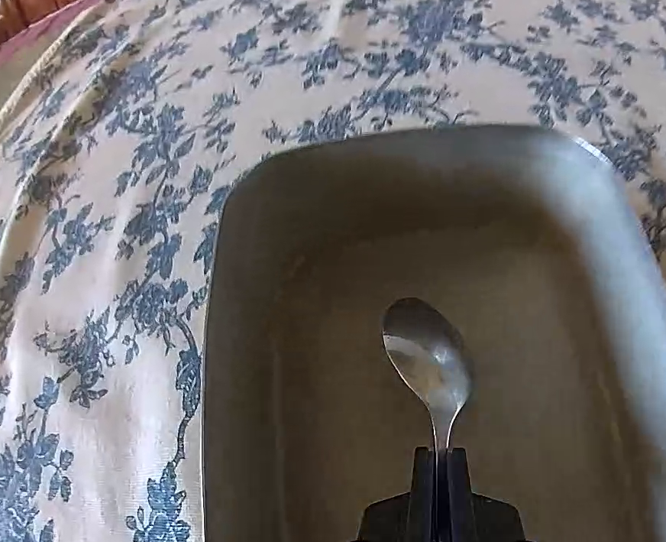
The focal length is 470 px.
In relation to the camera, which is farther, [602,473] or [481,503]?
[602,473]

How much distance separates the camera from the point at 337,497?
137 mm

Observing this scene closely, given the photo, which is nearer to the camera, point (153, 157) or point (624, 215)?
point (624, 215)

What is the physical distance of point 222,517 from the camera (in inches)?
3.91

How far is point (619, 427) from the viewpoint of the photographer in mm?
129

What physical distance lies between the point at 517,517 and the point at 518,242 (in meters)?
0.118

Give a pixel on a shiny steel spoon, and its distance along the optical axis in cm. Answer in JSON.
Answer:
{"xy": [431, 361], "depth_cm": 13.8}

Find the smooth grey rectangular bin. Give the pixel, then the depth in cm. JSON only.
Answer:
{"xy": [633, 254], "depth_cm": 11.5}

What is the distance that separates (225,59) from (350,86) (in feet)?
0.363

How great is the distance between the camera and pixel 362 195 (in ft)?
0.539

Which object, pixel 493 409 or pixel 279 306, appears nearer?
pixel 493 409

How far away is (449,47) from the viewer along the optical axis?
26.8cm

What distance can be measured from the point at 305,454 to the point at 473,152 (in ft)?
0.376

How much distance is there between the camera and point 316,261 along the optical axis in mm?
178

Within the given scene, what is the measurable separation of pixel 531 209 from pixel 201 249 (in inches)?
5.56

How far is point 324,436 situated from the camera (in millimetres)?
149

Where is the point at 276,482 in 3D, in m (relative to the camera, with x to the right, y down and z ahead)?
(-0.020, 0.066, 0.138)

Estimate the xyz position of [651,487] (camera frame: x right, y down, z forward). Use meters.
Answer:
(0.097, 0.066, 0.110)

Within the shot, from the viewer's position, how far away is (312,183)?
15.8cm
